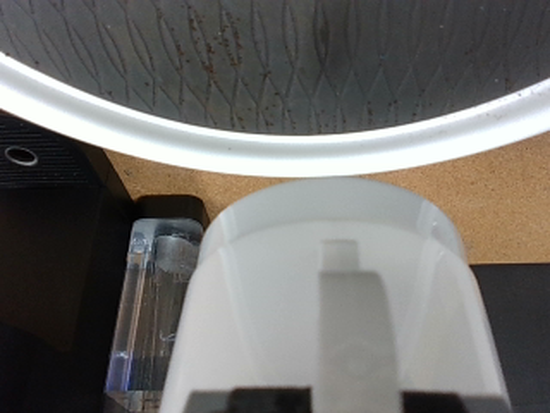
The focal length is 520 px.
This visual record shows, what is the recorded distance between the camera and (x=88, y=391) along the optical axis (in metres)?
0.469

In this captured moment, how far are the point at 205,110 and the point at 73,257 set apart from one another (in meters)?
0.338

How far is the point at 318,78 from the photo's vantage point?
0.186 m

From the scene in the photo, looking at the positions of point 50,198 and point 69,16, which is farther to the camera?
point 50,198

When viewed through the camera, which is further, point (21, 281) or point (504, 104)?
point (21, 281)

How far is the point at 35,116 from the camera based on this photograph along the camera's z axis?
0.617ft

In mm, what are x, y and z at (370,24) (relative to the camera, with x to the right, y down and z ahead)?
(27, -57, 167)

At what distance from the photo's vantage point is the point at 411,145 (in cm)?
20.5

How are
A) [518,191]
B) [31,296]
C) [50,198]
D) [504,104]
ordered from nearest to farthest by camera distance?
1. [504,104]
2. [31,296]
3. [50,198]
4. [518,191]

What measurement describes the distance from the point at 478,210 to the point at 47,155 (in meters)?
0.464

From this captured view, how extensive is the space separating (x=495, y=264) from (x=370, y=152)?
604 mm

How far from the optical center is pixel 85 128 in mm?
195

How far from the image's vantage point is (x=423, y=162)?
0.677 feet

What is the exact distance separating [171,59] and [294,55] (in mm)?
42

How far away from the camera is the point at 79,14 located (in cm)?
16.6

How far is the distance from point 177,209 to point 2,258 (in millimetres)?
175

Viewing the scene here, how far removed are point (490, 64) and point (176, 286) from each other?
444 mm

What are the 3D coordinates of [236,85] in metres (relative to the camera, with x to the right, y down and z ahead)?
(-0.017, -0.043, 0.190)

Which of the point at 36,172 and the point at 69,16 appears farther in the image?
the point at 36,172

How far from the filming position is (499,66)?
0.180 m

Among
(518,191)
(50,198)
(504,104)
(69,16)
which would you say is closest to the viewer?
(69,16)

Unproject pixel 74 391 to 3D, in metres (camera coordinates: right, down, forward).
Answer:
(-0.176, 0.156, 0.445)

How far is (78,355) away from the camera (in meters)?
0.454
